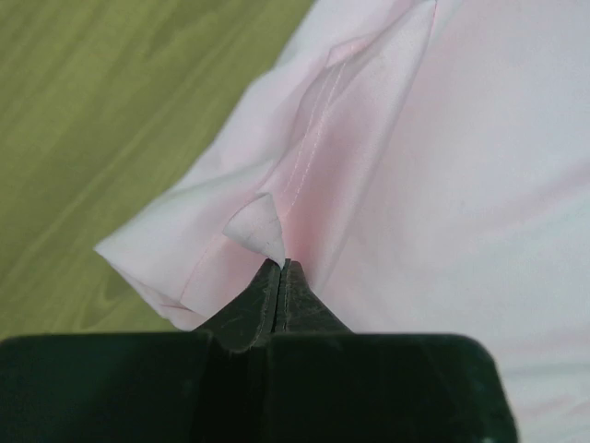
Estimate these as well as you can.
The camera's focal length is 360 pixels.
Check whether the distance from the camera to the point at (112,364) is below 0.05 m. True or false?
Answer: true
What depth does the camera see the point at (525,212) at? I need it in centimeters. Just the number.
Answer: 23.1
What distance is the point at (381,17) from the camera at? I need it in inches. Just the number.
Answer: 8.4
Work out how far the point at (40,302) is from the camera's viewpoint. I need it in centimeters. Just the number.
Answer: 24.0
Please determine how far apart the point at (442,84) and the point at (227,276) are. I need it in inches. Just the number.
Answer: 7.2
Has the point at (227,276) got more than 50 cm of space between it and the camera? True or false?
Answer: false
